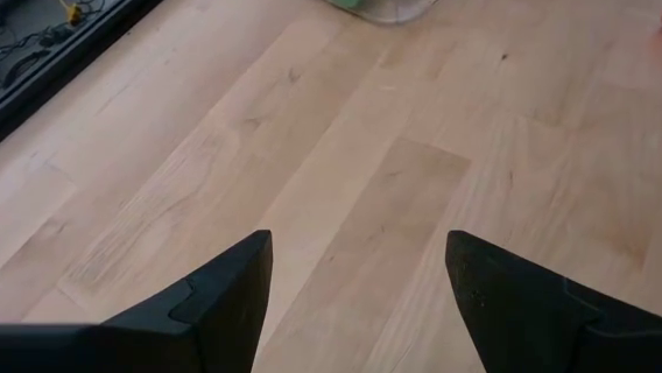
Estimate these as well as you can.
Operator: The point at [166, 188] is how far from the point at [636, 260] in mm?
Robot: About 275 mm
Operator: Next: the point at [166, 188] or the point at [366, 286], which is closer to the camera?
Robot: The point at [366, 286]
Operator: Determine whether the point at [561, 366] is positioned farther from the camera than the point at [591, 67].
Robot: No
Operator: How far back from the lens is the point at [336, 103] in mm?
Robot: About 272 mm
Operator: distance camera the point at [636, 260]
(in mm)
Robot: About 185 mm
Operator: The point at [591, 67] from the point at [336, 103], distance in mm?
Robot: About 171 mm
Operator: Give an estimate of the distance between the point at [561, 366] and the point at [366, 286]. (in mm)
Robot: About 141 mm
